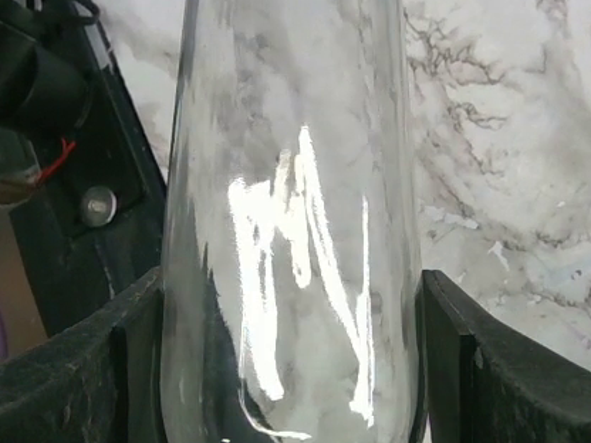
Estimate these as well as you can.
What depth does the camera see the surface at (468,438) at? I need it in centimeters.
Depth: 9.1 centimeters.
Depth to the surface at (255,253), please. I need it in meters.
About 0.121 meters.
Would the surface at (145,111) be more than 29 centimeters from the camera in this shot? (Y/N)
Y
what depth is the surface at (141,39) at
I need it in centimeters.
It's 45.9 centimeters away.
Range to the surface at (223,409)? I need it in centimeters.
11.2 centimeters.
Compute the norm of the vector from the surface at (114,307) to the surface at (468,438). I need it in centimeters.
Approximately 6.8 centimeters.
